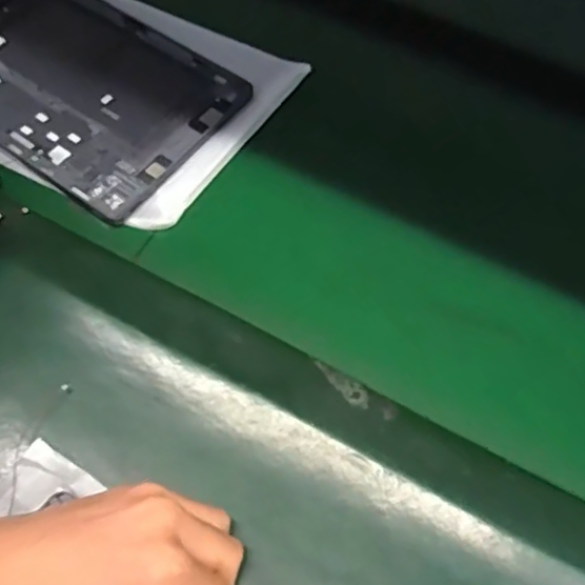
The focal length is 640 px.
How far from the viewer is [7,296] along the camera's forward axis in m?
0.424

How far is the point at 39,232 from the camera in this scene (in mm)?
430

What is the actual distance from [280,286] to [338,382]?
94mm

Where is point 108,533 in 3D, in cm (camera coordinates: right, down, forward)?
(-8.2, 10.7, 27.5)

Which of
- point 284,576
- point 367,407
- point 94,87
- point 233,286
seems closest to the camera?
point 284,576

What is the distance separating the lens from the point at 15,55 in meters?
0.537

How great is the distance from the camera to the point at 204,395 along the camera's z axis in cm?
39.5

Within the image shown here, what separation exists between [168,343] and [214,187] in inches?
5.21

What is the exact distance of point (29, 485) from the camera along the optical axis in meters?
0.364

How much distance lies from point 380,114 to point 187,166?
0.228m

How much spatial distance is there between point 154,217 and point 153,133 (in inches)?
3.10

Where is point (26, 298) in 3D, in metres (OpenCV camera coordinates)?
(-0.180, 0.004, 0.424)

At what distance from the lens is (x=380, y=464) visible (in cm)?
38.1

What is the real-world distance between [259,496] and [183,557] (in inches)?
4.37

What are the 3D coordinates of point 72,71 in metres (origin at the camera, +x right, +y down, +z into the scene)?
(-0.183, -0.183, 0.530)

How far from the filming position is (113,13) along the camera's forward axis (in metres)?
0.555

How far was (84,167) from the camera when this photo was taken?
478 millimetres

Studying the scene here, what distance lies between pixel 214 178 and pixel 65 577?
0.303m

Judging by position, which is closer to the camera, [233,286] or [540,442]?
[540,442]

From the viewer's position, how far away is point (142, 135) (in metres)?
0.497

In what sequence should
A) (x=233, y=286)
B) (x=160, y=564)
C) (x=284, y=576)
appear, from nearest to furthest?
(x=160, y=564) → (x=284, y=576) → (x=233, y=286)

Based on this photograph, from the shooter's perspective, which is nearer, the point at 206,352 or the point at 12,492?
the point at 12,492

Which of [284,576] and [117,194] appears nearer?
[284,576]
